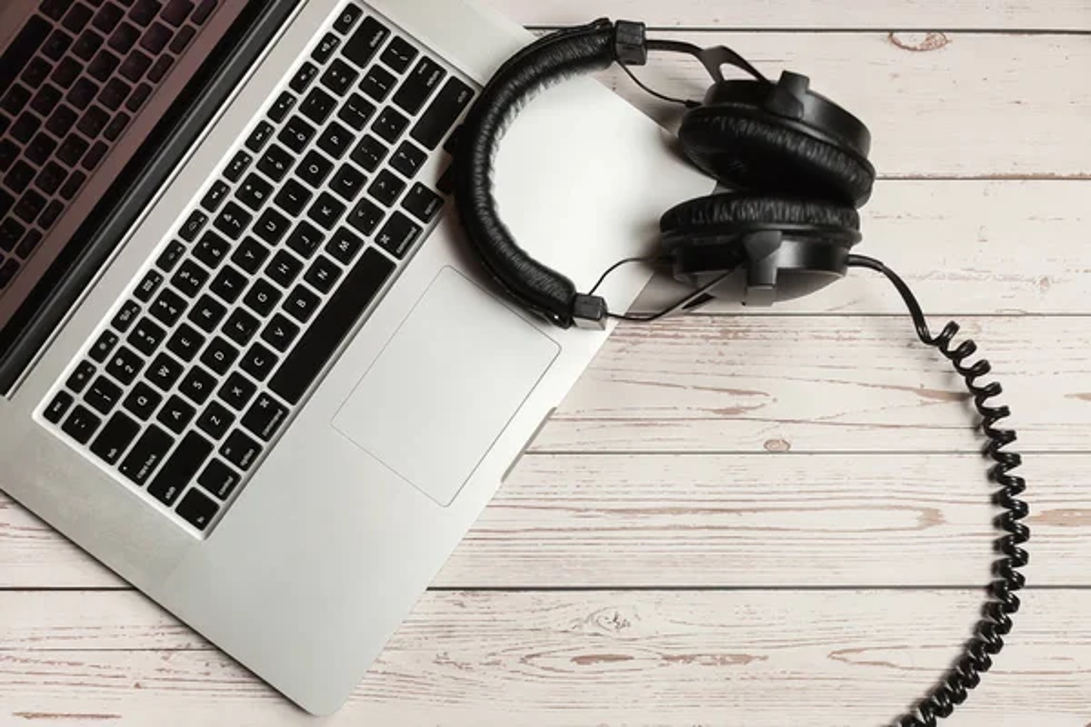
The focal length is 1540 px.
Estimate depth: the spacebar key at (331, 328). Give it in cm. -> I'd estimate 79.4 cm.
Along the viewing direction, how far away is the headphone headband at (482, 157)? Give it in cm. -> Depth: 77.9 cm.
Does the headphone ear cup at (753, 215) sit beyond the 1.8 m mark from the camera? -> No.
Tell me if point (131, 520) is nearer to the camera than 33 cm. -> No.
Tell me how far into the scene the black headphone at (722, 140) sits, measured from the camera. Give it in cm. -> 76.5 cm.
